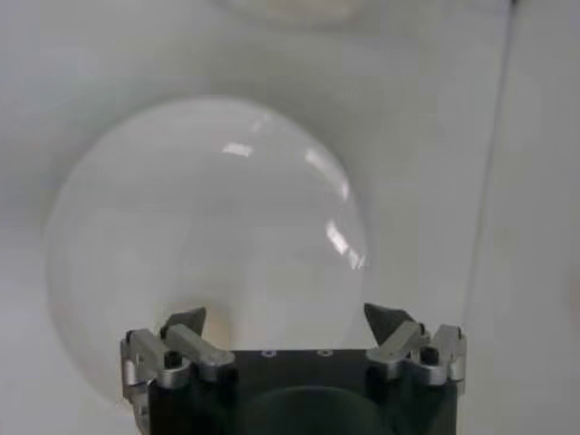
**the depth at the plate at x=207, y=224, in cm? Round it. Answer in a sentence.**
In this image, the depth of the plate at x=207, y=224 is roughly 38 centimetres.

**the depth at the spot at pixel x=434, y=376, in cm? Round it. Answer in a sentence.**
In this image, the depth of the spot at pixel x=434, y=376 is roughly 15 centimetres.

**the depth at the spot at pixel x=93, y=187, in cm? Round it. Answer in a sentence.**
In this image, the depth of the spot at pixel x=93, y=187 is roughly 33 centimetres.

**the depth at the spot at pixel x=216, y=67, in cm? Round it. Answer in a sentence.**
In this image, the depth of the spot at pixel x=216, y=67 is roughly 38 centimetres.

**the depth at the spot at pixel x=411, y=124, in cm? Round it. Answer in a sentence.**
In this image, the depth of the spot at pixel x=411, y=124 is roughly 47 centimetres.

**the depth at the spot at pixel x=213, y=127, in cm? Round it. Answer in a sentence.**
In this image, the depth of the spot at pixel x=213, y=127 is roughly 37 centimetres.

